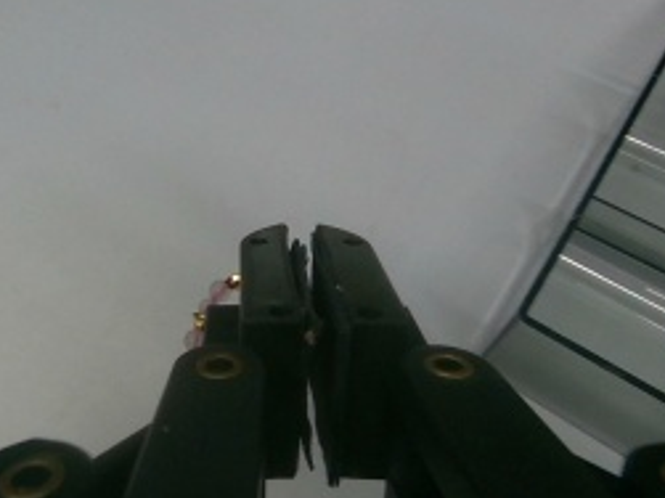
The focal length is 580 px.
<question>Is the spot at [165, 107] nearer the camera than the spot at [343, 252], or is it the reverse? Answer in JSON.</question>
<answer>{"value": "spot at [343, 252]"}</answer>
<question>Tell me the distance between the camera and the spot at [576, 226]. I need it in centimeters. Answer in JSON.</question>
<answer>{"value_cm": 20.7}</answer>
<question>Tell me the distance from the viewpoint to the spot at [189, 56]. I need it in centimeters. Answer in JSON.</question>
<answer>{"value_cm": 24.0}</answer>
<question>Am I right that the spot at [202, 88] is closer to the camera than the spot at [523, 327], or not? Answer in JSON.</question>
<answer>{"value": false}</answer>
